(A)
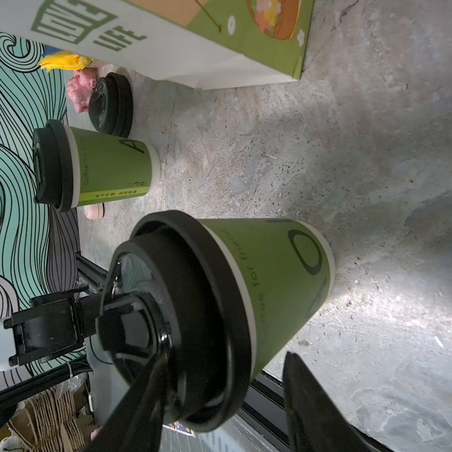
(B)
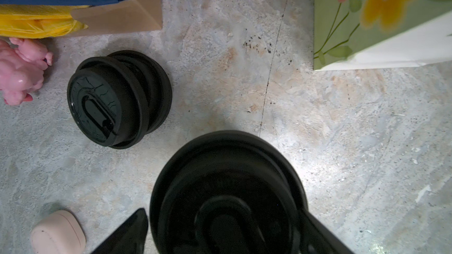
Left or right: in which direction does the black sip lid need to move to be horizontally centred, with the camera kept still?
right
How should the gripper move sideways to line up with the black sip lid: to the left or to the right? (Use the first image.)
left
